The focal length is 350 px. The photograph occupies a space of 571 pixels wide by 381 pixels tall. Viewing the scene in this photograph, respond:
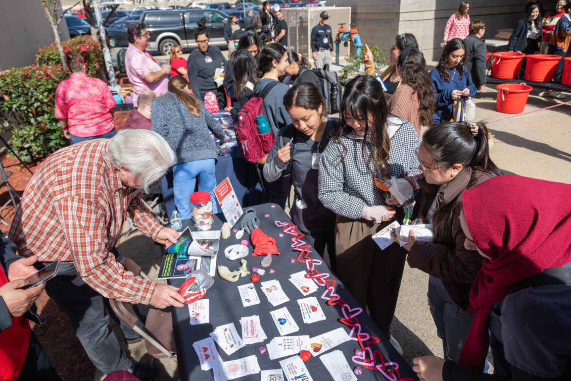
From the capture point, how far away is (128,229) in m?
4.34

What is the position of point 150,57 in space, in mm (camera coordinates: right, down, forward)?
(-2007, -1974, 5129)

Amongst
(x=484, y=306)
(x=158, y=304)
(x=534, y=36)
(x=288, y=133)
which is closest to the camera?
(x=484, y=306)

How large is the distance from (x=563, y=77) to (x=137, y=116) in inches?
312

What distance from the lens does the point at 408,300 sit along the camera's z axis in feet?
9.88

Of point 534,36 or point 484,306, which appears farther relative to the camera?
point 534,36

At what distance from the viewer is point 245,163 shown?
13.4 ft

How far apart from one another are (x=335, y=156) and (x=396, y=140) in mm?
408

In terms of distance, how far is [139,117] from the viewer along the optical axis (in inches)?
148

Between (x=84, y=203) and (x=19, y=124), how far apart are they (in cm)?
510

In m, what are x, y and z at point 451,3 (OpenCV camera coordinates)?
(5.61, -6.32, 11.82)

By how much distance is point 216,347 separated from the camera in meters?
1.62

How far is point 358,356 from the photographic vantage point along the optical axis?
59.5 inches

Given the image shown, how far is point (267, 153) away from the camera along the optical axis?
346 centimetres

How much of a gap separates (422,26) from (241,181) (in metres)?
10.8

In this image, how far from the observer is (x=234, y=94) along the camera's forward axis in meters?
5.16

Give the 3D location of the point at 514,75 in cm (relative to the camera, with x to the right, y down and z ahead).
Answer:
(508, -255, 773)

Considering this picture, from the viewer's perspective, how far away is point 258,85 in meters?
3.59

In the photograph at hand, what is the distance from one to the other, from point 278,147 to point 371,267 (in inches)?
44.2

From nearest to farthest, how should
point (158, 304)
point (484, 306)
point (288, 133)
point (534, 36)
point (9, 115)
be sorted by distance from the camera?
point (484, 306) → point (158, 304) → point (288, 133) → point (9, 115) → point (534, 36)

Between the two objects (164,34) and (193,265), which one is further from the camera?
(164,34)

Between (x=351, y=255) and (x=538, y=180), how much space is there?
1.31m

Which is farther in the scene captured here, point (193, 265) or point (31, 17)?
point (31, 17)
